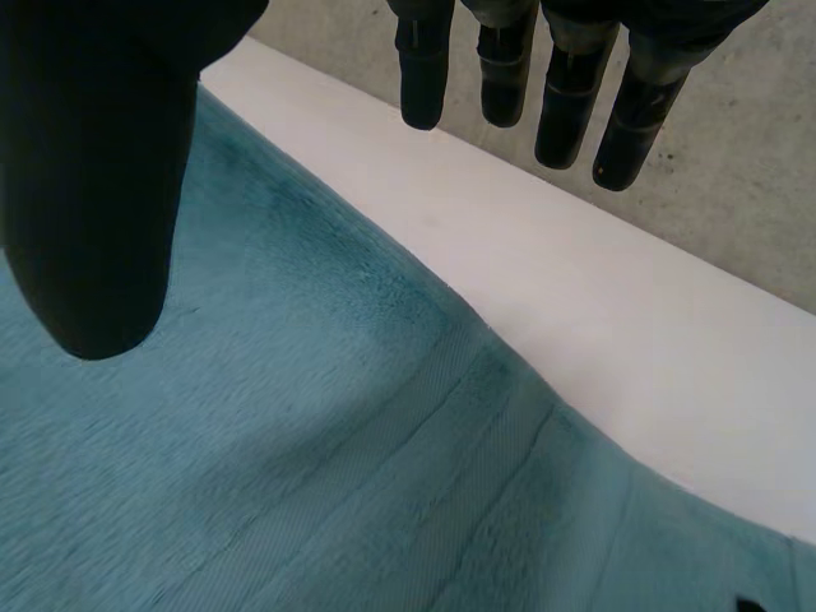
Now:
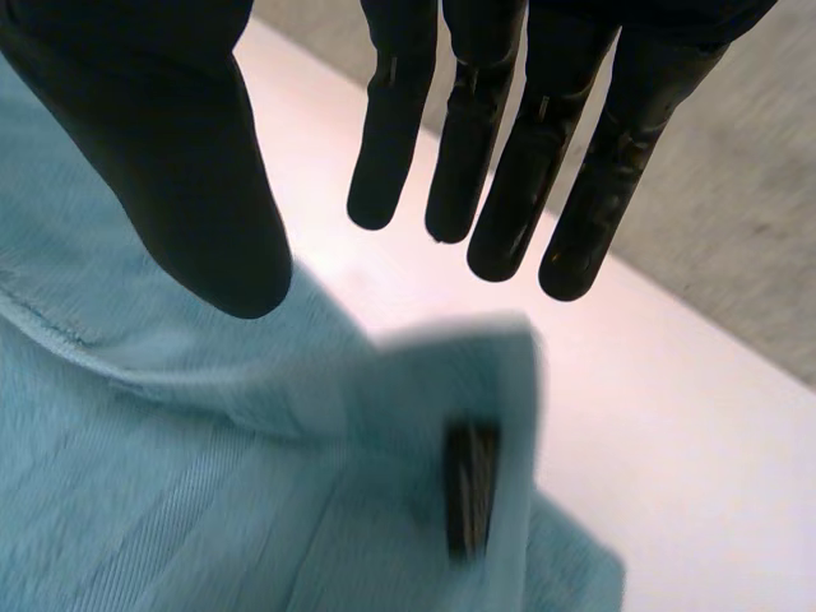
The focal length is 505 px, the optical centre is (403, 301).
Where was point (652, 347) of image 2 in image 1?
[799, 375]
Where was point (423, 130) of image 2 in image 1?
[490, 155]
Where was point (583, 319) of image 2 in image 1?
[706, 346]
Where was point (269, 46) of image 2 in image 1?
[325, 89]
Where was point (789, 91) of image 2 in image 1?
out of view
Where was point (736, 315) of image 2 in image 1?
out of view
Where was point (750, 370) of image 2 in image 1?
out of view
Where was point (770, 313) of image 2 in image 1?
out of view
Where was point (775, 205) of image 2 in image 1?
out of view
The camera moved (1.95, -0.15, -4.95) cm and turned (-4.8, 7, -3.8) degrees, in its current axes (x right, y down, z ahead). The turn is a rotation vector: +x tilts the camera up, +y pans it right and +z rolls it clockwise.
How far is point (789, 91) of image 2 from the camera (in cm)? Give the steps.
Match in image 1: out of view, so can't triangulate
Depth by eye: about 45.4 cm
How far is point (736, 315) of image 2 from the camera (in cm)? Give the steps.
Match in image 1: out of view, so can't triangulate
Depth by eye: about 53.8 cm
